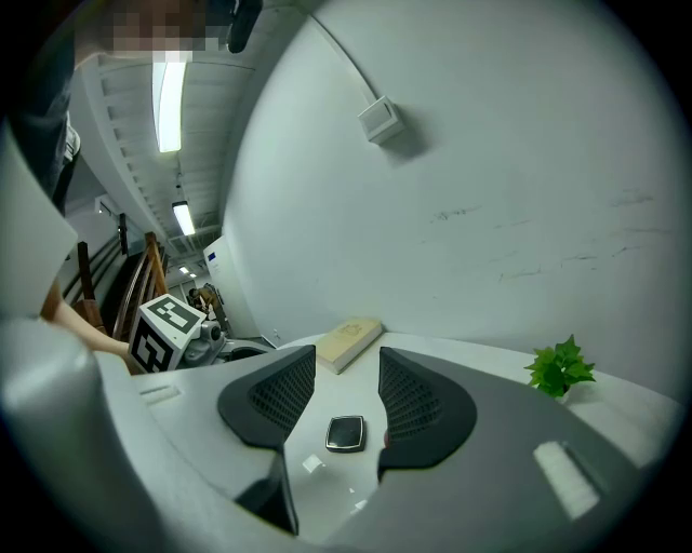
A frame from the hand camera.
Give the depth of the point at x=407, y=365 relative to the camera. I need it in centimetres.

7.3 cm or so.

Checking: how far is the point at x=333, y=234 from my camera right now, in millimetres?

573 mm from the camera.

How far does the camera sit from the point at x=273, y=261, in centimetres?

107.2 cm from the camera.

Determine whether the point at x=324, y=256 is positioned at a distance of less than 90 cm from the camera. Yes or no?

Yes

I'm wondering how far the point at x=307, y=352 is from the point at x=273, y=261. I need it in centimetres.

I get 109.9 cm.

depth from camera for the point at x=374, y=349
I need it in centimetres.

46.5 cm.

